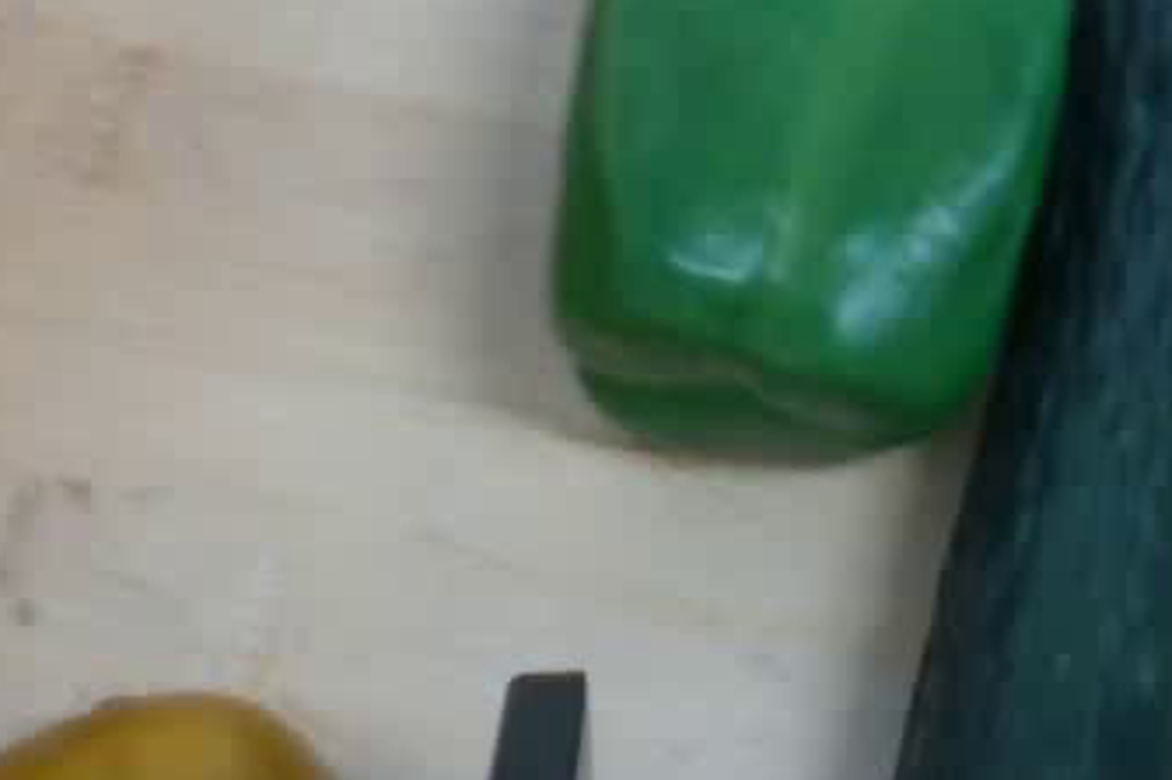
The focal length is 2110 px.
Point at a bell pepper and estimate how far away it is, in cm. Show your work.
Location: (795, 106)
Opposite edges: (576, 84), (1044, 170)
Apparent span = √((1044 - 576)² + (170 - 84)²) = 476 px
Real span ≈ 5.8 cm
Distance from the camera = focal length × real span / apparent span = 2110 × 5.8 / 476 = 25.7 cm
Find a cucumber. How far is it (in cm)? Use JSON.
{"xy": [1100, 452], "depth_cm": 26.1}
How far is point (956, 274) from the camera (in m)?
0.258
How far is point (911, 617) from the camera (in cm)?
28.7
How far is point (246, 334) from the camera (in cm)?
30.1
